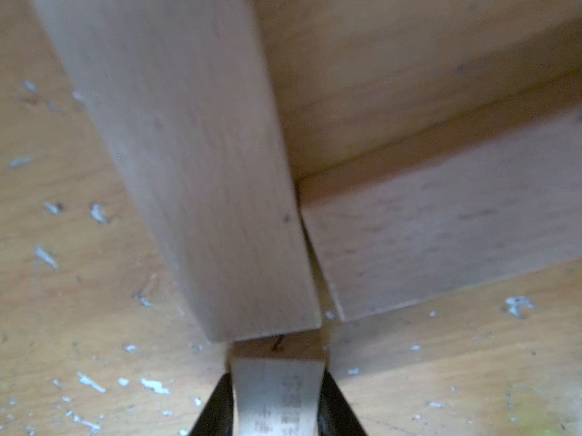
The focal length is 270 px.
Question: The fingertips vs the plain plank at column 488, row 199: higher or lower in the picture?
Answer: The fingertips are lower in the picture.

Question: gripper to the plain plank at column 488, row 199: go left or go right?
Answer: I'm going with right.

